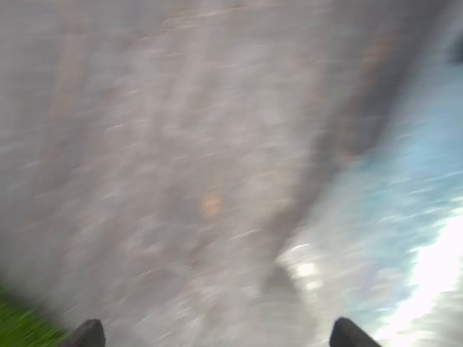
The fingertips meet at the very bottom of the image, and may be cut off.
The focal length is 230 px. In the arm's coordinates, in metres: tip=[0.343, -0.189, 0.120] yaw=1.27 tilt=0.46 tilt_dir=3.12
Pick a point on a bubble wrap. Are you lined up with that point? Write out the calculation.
Bubble wrap: at (435, 230)
Where the gripper would land: (227, 260)
Offset right in the picture ≈ 0.154 m
Offset up in the picture ≈ 0.028 m
Picture right, in the arm's axes = (cos(yaw), sin(yaw)) = (cos(1.27), sin(1.27)) = (0.296, 0.955)
Picture up, in the arm's axes = (-sin(yaw), cos(yaw)) = (-0.955, 0.296)
Move = offset right · picture right + offset up · picture up = 0.154 · (0.296, 0.955) + 0.028 · (-0.955, 0.296) = (0.019, 0.155) m
Target = tip + move = (0.343, -0.189) + (0.019, 0.155) = (0.362, -0.034) m
Length of the move = √(0.019² + 0.155²) = 0.156 m
Lined up (within 0.02 m)? 0.156 ≥ 0.02, so no
